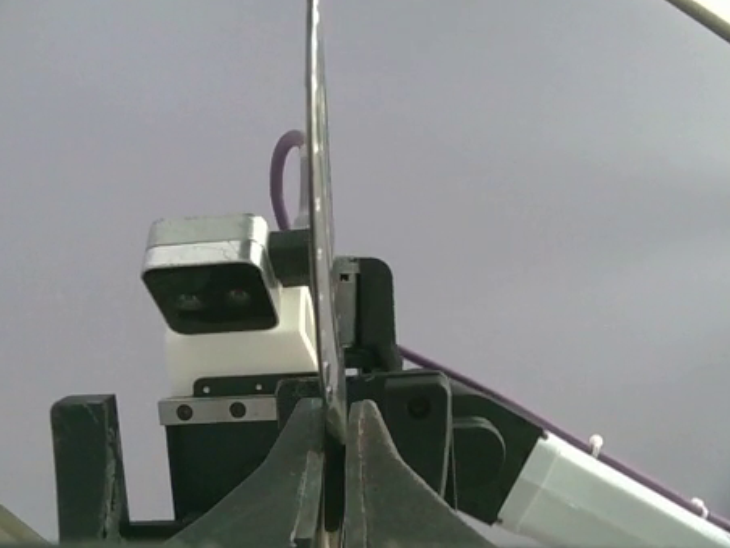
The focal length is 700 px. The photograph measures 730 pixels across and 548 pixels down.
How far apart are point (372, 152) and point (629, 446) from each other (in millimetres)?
432

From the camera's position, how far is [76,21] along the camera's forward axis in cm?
76.9

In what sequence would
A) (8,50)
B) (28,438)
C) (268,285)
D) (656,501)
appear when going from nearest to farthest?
(268,285) → (656,501) → (28,438) → (8,50)

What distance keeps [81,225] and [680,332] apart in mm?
671

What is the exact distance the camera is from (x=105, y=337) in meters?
0.73

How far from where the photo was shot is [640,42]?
0.82 m

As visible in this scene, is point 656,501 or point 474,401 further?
point 656,501

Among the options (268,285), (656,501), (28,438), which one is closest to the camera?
(268,285)

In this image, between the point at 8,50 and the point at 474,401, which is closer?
the point at 474,401

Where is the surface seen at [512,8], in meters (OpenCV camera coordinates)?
(0.166, -0.297, 0.808)

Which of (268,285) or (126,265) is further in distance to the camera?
(126,265)

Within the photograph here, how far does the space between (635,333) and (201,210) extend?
0.50m

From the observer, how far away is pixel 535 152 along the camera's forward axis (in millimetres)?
792

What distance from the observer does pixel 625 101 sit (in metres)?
0.81

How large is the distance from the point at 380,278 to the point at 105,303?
48.3 centimetres

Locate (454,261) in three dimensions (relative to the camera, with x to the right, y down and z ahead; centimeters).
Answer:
(9.8, -1.3, 77.2)

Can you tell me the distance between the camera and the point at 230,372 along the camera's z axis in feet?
0.88

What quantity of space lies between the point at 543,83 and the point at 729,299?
32.2cm

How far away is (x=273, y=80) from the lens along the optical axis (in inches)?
30.69

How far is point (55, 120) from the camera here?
75.4 centimetres

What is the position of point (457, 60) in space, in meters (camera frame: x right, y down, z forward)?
(0.103, -0.236, 0.796)

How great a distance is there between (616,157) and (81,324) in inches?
24.30

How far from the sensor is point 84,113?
2.486ft
